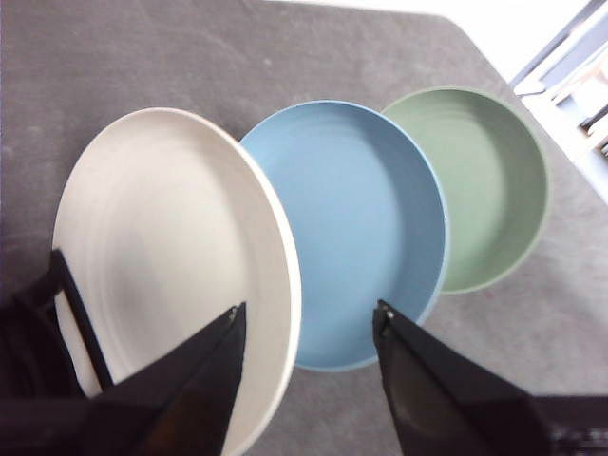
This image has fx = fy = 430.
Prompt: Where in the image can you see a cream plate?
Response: (270, 289)

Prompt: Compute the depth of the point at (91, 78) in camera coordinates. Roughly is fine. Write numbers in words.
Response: Four hundred forty-five millimetres

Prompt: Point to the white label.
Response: Not in the image

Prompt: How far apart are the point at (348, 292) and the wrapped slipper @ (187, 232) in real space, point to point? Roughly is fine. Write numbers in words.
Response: Not in the image

